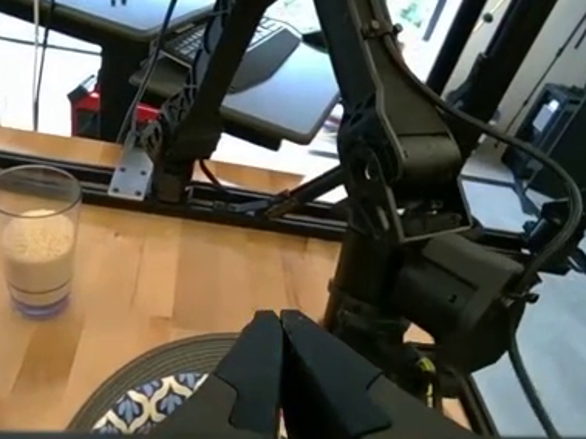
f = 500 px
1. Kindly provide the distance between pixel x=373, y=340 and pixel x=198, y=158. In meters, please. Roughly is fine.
0.38 metres
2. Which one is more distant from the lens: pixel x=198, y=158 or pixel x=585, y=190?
Pixel x=585, y=190
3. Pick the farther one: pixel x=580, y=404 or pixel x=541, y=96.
Pixel x=541, y=96
